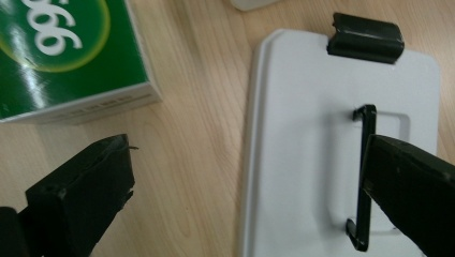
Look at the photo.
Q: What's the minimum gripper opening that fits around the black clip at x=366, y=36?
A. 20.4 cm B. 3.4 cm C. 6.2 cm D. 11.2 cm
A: B. 3.4 cm
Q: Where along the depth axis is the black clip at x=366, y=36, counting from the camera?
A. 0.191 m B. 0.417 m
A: A. 0.191 m
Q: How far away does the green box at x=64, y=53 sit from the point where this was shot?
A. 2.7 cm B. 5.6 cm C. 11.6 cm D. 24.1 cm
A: C. 11.6 cm
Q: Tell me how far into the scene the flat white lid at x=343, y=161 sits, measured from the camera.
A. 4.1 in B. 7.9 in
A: B. 7.9 in
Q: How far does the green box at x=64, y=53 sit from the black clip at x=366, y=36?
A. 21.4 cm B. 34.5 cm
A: A. 21.4 cm
